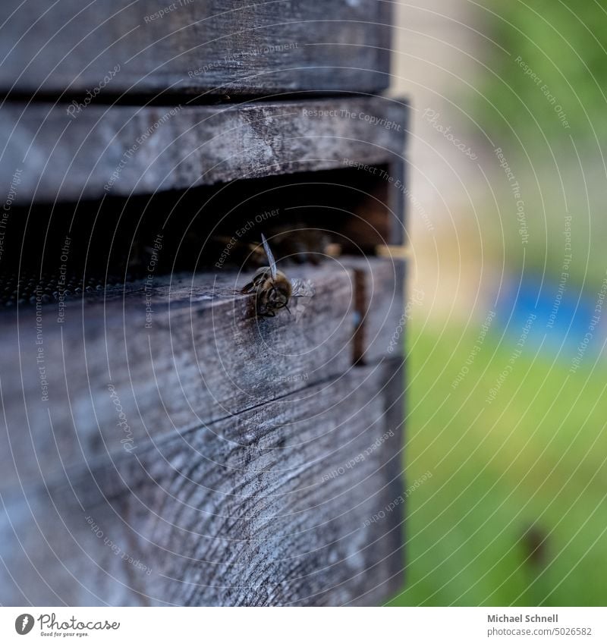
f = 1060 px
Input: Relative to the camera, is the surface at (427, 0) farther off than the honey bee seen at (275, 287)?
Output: Yes
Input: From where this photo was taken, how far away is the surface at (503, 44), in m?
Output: I'd estimate 0.243 m.
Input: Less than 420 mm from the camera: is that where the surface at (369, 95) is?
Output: Yes
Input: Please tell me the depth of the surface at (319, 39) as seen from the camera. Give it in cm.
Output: The camera is 18.3 cm from the surface at (319, 39).
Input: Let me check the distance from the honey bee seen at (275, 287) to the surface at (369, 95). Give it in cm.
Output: Approximately 4.3 cm.
